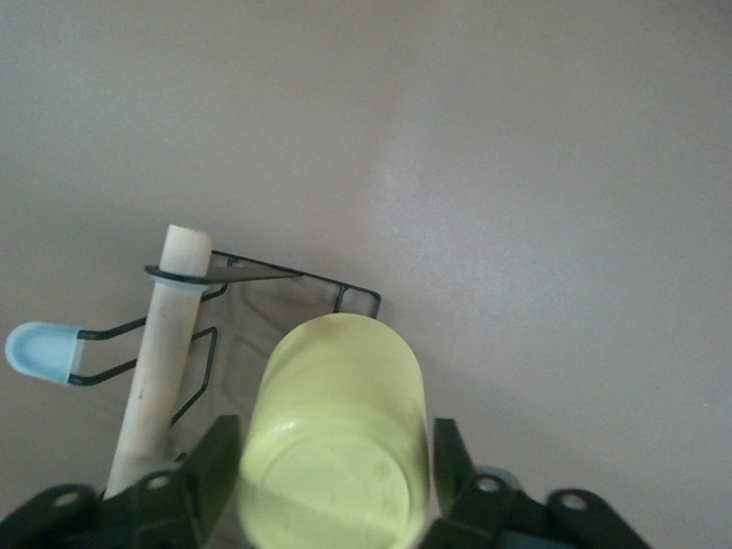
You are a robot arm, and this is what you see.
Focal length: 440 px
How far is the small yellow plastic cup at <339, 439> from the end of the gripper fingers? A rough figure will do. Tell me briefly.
The separation between the fingertips and the small yellow plastic cup at <339, 439> measures 4 centimetres.
